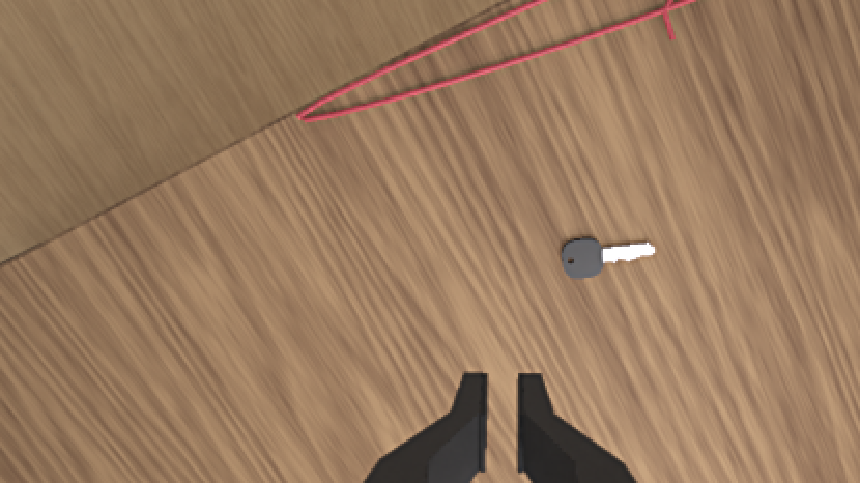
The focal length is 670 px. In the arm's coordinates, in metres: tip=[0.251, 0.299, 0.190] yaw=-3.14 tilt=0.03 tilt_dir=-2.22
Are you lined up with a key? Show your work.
Key: pixel (595, 256)
Where the gripper would land: (497, 175)
Gap right in the image ≈ 0.059 m
Gap up in the image ≈ -0.047 m
Image right, in the arm's axes = (cos(yaw), sin(yaw)) = (cos(-3.14), sin(-3.14)) = (-1.000, -0.002)
Image up, in the arm's axes = (-sin(yaw), cos(yaw)) = (0.002, -1.000)
Move = gap right × image right + gap up × image up = 0.059 × (-1.000, -0.002) + (-0.047) × (0.002, -1.000) = (-0.059, 0.047) m
Target = tip + move = (0.251, 0.299) + (-0.059, 0.047) = (0.192, 0.346) m
Length of the move = √((-0.059)² + 0.047²) = 0.075 m
Lined up (within 0.02 m)? 0.075 ≥ 0.02, so no
